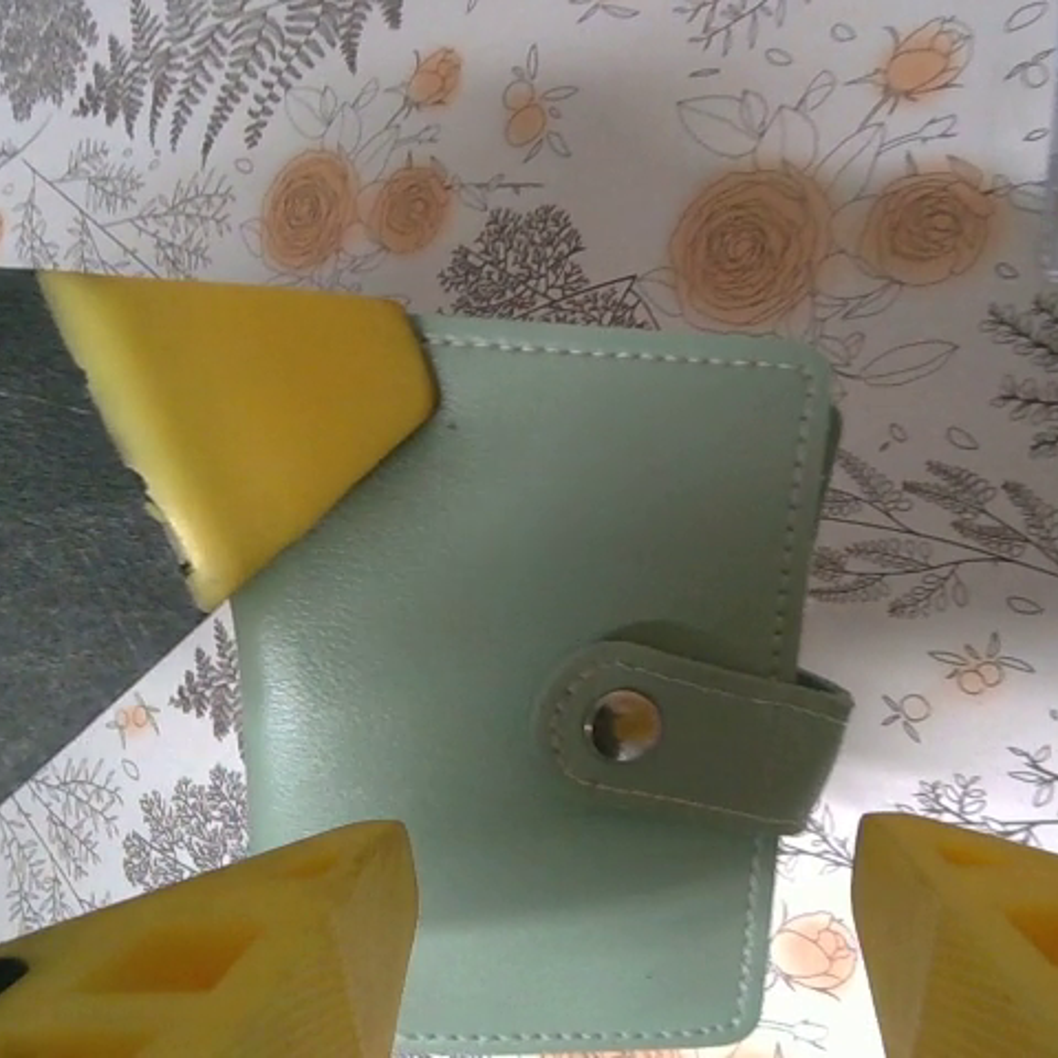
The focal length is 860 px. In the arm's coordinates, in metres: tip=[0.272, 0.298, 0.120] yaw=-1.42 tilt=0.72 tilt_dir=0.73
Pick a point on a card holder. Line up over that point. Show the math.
Card holder: pixel (525, 651)
Going straight down, the gripper lands at: (700, 823)
Error right in the image: about -0.018 m
Error up in the image: about 0.022 m
Image right, in the arm's axes = (cos(yaw), sin(yaw)) = (cos(-1.42), sin(-1.42)) = (0.150, -0.989)
Image up, in the arm's axes = (-sin(yaw), cos(yaw)) = (0.989, 0.150)
Move = error right * image right + error up * image up = -0.018 * (0.150, -0.989) + 0.022 * (0.989, 0.150) = (0.019, 0.021) m
Goal = tip + move = (0.272, 0.298) + (0.019, 0.021) = (0.291, 0.319) m
Distance to move = sqrt(0.019^2 + 0.021^2) = 0.028 m
Already lined up (within 0.02 m)? 0.028 >= 0.02, so no
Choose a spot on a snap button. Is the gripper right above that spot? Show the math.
Snap button: pixel (624, 721)
Going straight down, the gripper lands at: (700, 823)
Error right in the image: about -0.006 m
Error up in the image: about 0.013 m
Image right, in the arm's axes = (cos(yaw), sin(yaw)) = (cos(-1.42), sin(-1.42)) = (0.150, -0.989)
Image up, in the arm's axes = (-sin(yaw), cos(yaw)) = (0.989, 0.150)
Move = error right * image right + error up * image up = -0.006 * (0.150, -0.989) + 0.013 * (0.989, 0.150) = (0.012, 0.008) m
Goal = tip + move = (0.272, 0.298) + (0.012, 0.008) = (0.284, 0.306) m
Distance to move = sqrt(0.012^2 + 0.008^2) = 0.014 m
Lined up (within 0.02 m)? 0.014 < 0.02, so yes
